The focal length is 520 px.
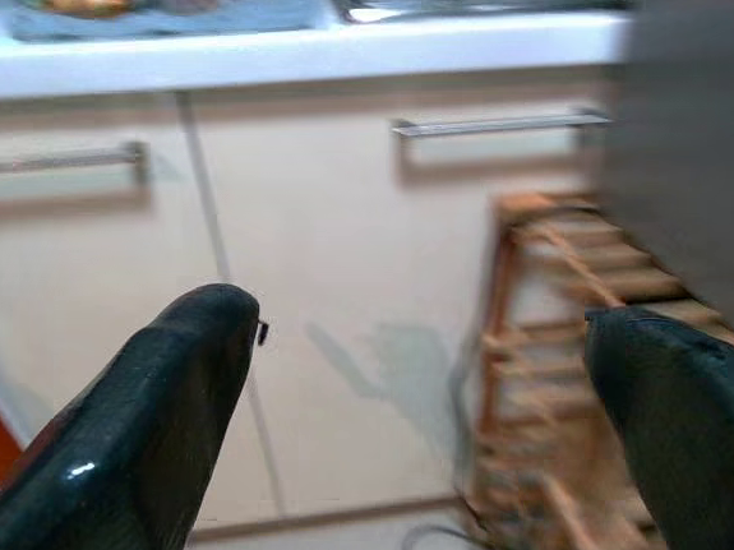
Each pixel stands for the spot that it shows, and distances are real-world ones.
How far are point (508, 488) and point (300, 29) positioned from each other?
0.625 metres

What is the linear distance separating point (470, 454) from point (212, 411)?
0.773 meters

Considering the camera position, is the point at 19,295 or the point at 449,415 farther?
the point at 449,415

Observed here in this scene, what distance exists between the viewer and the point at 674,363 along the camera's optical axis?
0.241ft

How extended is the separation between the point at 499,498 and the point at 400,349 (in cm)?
29.0

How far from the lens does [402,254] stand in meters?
0.568

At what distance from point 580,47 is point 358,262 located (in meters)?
0.298

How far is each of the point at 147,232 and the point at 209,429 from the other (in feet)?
1.612

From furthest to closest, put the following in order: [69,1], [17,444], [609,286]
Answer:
1. [17,444]
2. [69,1]
3. [609,286]

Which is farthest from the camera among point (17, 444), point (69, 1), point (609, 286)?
point (17, 444)

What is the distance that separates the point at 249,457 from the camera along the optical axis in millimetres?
740

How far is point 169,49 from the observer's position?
430 mm

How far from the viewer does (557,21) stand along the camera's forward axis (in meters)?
0.445

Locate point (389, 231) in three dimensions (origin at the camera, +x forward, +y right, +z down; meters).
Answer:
(0.550, 0.025, -0.046)

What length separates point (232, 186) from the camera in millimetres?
508

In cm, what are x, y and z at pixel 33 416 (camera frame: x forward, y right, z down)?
(64.4, -40.8, 17.4)

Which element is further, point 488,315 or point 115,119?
point 488,315

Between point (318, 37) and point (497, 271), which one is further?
point (497, 271)

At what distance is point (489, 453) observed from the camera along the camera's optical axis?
0.727 meters

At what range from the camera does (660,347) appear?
77 mm

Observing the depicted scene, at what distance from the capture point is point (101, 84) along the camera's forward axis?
1.433 feet

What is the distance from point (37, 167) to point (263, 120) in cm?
20.8

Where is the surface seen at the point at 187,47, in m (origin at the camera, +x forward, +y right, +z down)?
(0.431, -0.150, -0.189)
